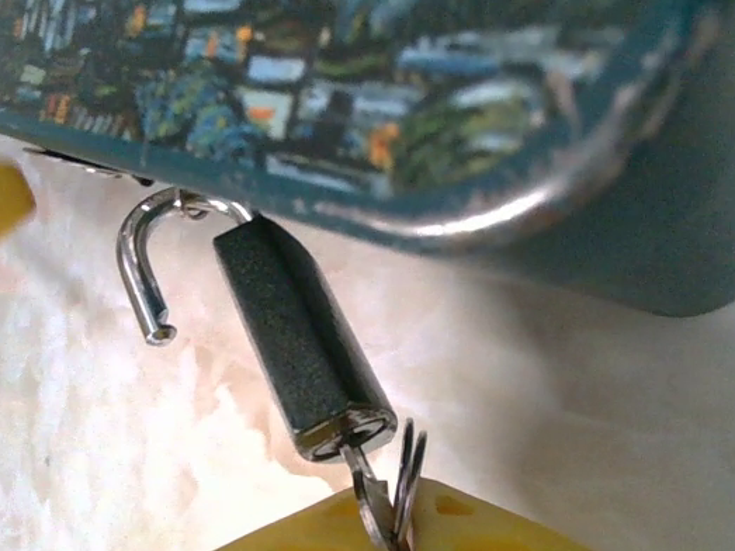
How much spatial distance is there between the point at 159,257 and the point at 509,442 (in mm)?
138

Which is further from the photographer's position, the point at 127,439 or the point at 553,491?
the point at 127,439

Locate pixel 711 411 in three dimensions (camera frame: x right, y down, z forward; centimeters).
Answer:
(5.4, 2.1, 8.3)

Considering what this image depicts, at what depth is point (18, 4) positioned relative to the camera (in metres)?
0.083

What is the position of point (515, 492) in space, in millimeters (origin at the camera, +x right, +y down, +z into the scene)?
(28, 41, 101)

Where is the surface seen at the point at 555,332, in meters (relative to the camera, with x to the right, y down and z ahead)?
(0.035, 0.011, 0.101)

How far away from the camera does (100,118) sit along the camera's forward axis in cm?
6.6

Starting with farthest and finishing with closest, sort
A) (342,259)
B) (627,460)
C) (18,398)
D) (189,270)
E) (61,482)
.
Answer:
(18,398) > (61,482) > (189,270) > (342,259) > (627,460)

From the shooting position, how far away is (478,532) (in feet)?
0.232

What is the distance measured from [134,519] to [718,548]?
0.170 metres

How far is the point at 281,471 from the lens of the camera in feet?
0.461

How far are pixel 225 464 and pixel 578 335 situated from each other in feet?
0.347

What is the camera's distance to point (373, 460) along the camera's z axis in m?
0.123

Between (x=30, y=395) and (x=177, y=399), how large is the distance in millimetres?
115

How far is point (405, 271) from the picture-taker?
0.125m

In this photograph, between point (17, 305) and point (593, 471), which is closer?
point (593, 471)

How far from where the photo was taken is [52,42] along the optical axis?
0.248ft

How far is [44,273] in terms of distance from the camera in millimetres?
253

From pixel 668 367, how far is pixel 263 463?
102 millimetres

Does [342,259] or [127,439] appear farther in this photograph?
[127,439]

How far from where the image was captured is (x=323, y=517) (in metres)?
0.076

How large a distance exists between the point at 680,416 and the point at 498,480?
0.035 metres

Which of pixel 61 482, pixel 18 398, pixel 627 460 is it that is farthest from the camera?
pixel 18 398
